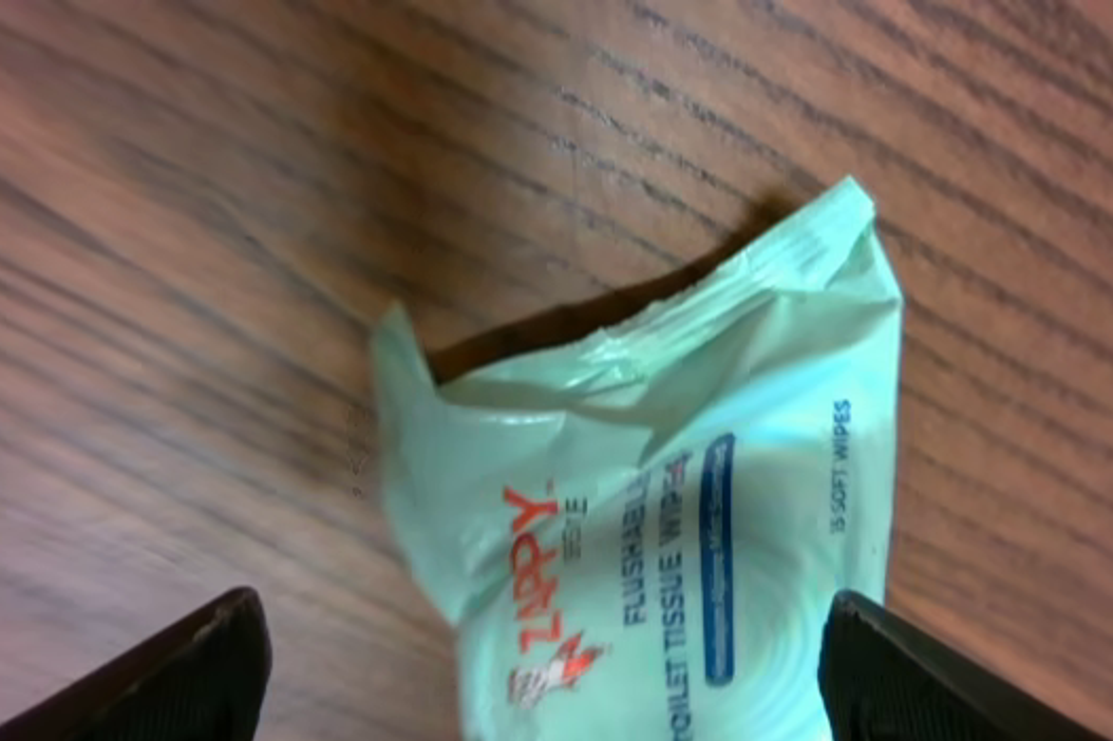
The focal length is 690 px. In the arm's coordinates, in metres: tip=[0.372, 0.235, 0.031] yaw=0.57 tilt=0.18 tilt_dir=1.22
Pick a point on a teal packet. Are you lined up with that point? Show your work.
Teal packet: at (638, 478)
Where the gripper would land: (519, 529)
Error right in the image ≈ 0.020 m
Error up in the image ≈ 0.009 m
Image right, in the arm's axes = (cos(yaw), sin(yaw)) = (cos(0.57), sin(0.57)) = (0.842, 0.540)
Image up, in the arm's axes = (-sin(yaw), cos(yaw)) = (-0.540, 0.842)
Move = error right · image right + error up · image up = 0.020 · (0.842, 0.540) + 0.009 · (-0.540, 0.842) = (0.012, 0.018) m
Target = tip + move = (0.372, 0.235) + (0.012, 0.018) = (0.384, 0.253) m
Length of the move = √(0.012² + 0.018²) = 0.022 m
Lined up (within 0.02 m)? 0.022 ≥ 0.02, so no
